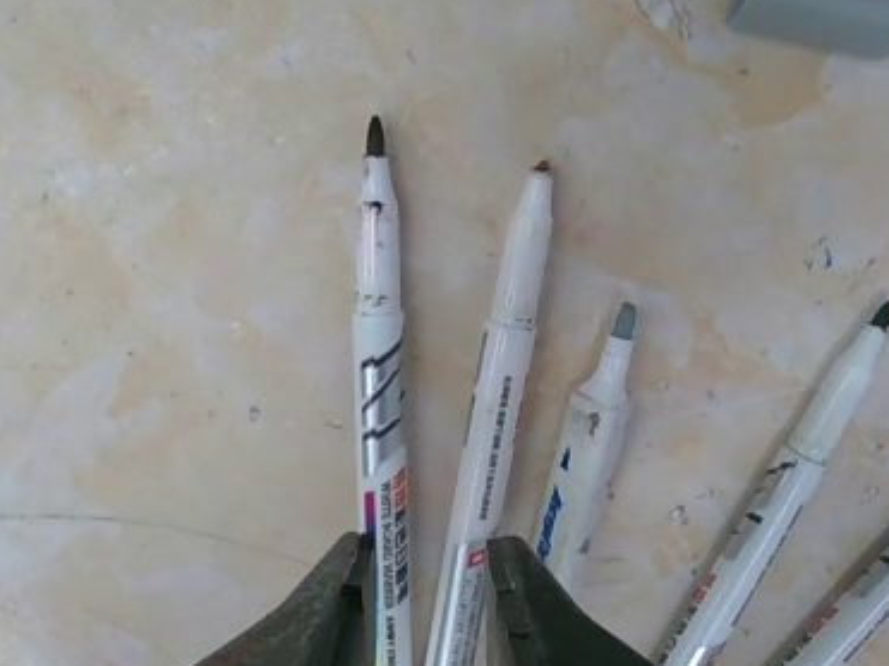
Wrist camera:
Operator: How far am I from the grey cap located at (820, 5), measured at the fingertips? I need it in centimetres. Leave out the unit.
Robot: 11.4
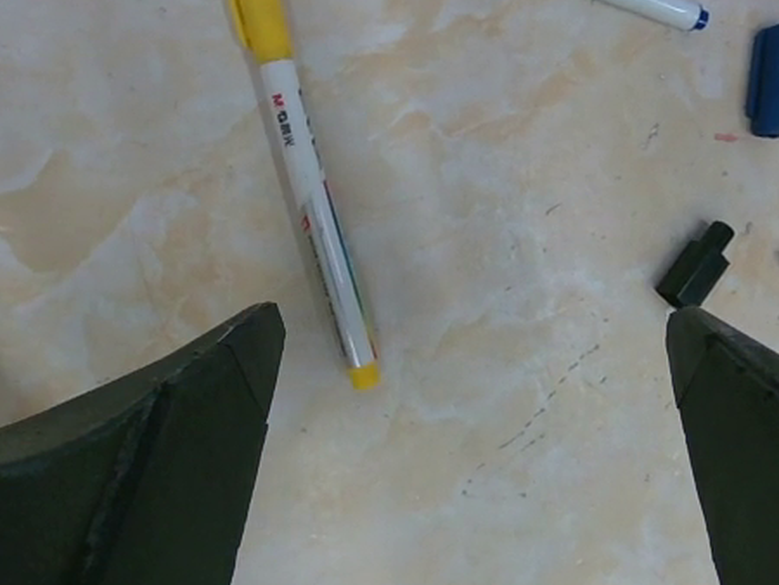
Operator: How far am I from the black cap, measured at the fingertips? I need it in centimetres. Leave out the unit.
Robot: 11.5
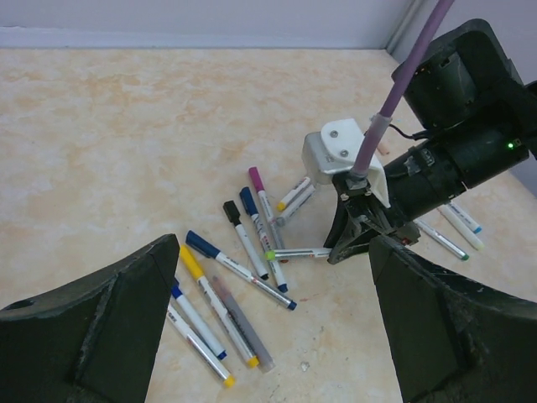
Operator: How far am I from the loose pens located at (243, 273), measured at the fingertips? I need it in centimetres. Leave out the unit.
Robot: 21.1
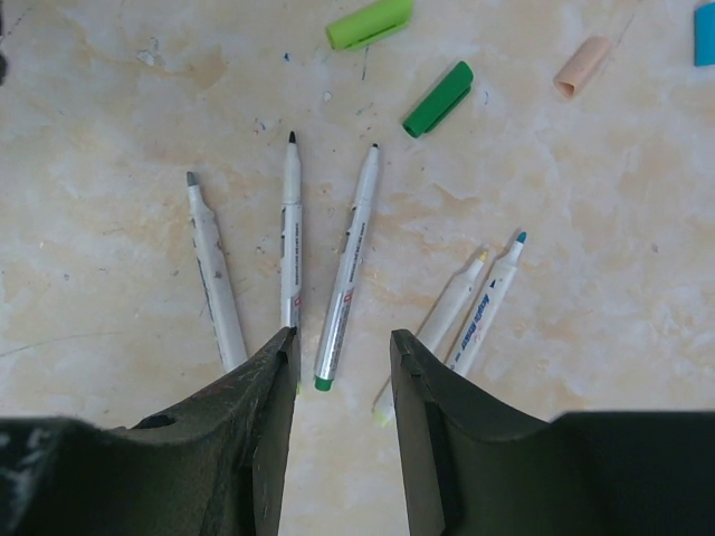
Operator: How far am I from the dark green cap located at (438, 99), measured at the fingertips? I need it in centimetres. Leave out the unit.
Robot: 13.2
